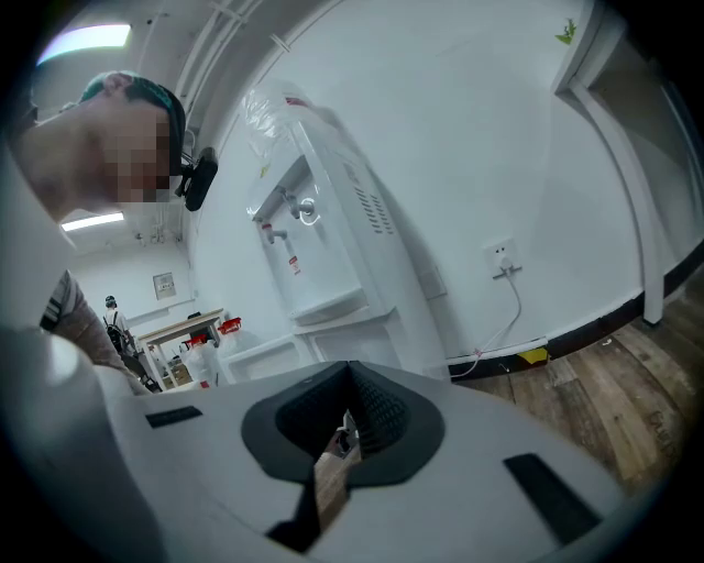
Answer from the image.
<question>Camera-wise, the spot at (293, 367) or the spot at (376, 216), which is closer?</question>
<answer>the spot at (376, 216)</answer>
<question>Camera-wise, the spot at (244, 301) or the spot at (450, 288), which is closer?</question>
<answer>the spot at (450, 288)</answer>
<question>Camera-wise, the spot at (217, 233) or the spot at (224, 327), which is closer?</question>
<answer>the spot at (224, 327)</answer>
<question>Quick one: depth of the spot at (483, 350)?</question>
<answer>42 cm</answer>
